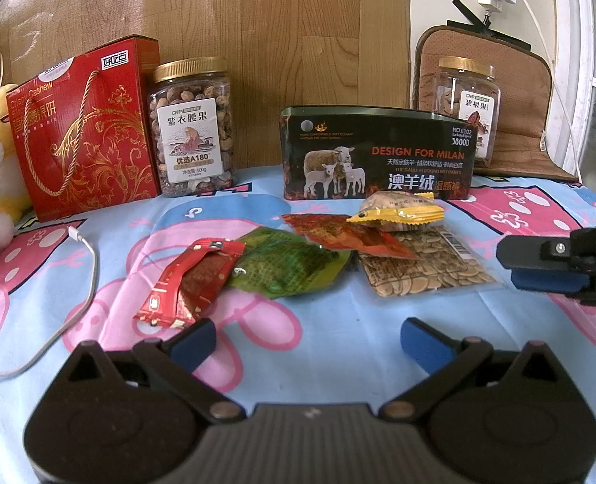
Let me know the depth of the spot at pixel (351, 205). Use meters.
0.268
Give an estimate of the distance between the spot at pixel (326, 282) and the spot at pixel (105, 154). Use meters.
0.292
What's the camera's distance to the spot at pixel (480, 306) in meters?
0.151
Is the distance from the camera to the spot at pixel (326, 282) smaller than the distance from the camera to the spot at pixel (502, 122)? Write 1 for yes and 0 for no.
1
